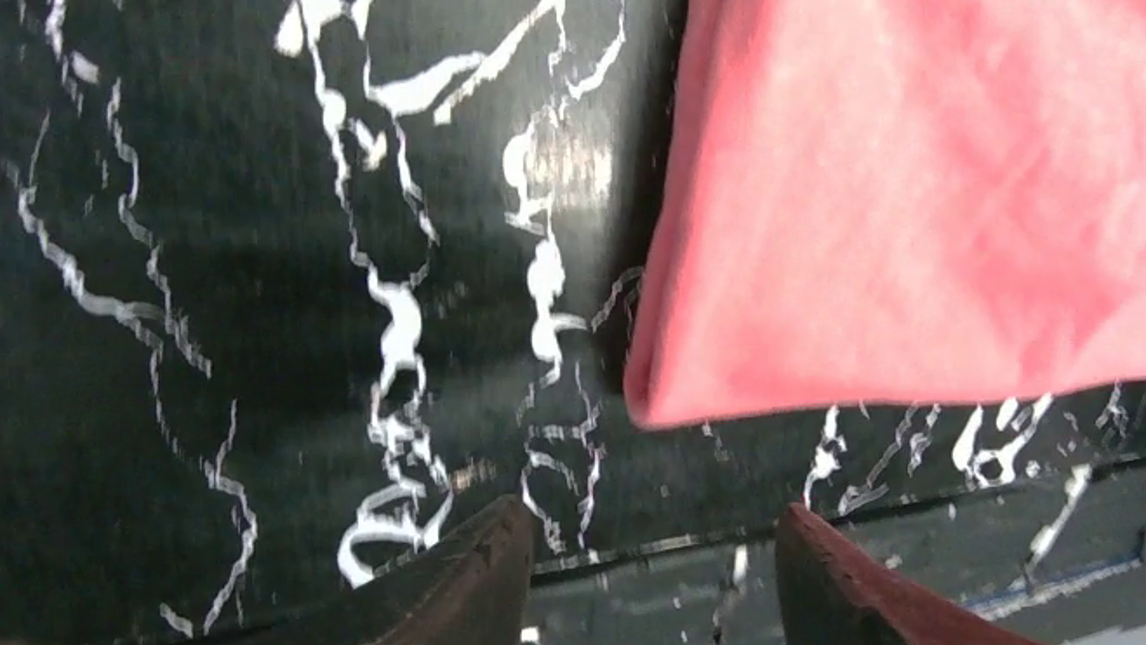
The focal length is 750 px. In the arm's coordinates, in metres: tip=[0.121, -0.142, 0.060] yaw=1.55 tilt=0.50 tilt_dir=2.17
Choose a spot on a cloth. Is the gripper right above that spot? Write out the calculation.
Cloth: pixel (1014, 195)
Where the gripper would land: (565, 386)
Offset right in the image: about 0.118 m
Offset up in the image: about 0.039 m
Image right, in the arm's axes = (cos(yaw), sin(yaw)) = (cos(1.55), sin(1.55)) = (0.021, 1.000)
Image up, in the arm's axes = (-sin(yaw), cos(yaw)) = (-1.000, 0.021)
Move = offset right * image right + offset up * image up = 0.118 * (0.021, 1.000) + 0.039 * (-1.000, 0.021) = (-0.037, 0.119) m
Target = tip + move = (0.121, -0.142) + (-0.037, 0.119) = (0.084, -0.023) m
Distance to move = sqrt((-0.037)^2 + 0.119^2) = 0.125 m
Lined up (within 0.02 m)? 0.125 >= 0.02, so no
